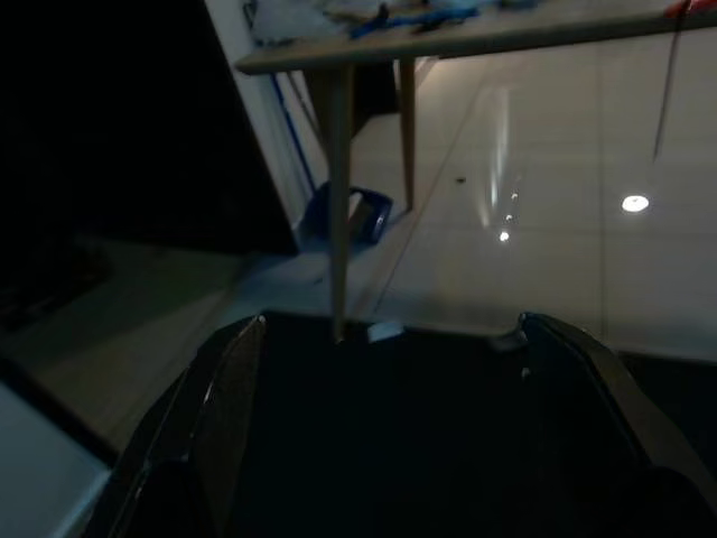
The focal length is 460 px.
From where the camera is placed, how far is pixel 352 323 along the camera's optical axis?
49.17 inches

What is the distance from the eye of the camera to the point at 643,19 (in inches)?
20.88

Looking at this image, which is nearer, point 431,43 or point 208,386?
point 208,386

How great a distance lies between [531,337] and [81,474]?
1.080 m

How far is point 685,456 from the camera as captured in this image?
6.6 cm

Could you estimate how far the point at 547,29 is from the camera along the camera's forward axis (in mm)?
570

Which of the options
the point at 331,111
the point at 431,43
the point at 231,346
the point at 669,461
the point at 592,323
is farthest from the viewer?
the point at 592,323

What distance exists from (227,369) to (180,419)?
15 mm

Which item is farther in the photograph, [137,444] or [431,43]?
[431,43]

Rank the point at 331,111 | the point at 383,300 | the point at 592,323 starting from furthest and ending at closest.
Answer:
the point at 383,300, the point at 592,323, the point at 331,111

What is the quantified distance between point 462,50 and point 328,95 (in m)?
0.309

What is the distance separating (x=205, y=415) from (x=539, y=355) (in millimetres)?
71

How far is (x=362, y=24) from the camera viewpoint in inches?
30.43

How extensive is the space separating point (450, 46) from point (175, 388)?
65.4 centimetres

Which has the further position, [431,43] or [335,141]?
[335,141]

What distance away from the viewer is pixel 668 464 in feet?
0.211

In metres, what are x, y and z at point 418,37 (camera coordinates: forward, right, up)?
(0.665, 0.089, 0.327)

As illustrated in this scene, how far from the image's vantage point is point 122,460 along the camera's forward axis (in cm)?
7.2

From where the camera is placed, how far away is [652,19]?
529 millimetres

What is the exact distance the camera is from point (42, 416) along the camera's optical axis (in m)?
0.839

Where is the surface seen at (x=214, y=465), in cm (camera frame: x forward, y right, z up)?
(7.6, -2.4, -3.4)

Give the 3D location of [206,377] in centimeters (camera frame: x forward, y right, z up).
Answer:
(8.3, -2.8, -2.1)
